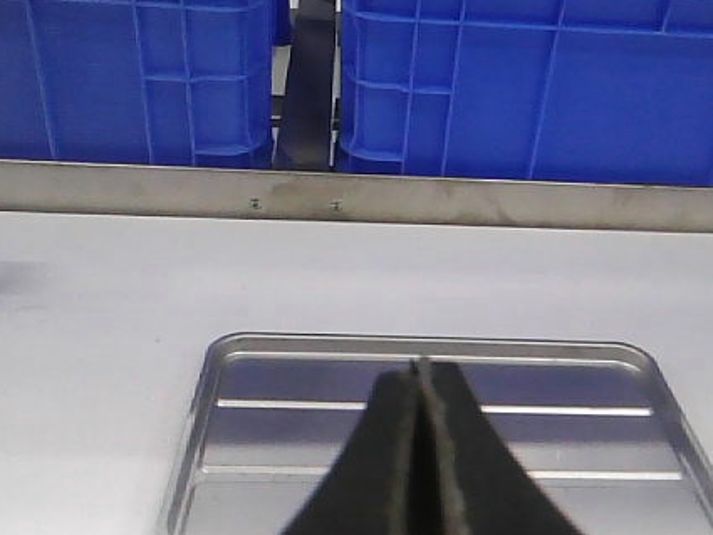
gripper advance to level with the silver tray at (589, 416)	9.9 inches
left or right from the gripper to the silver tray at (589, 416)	right
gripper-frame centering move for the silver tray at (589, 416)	right by 3.4 inches; down by 6.8 inches
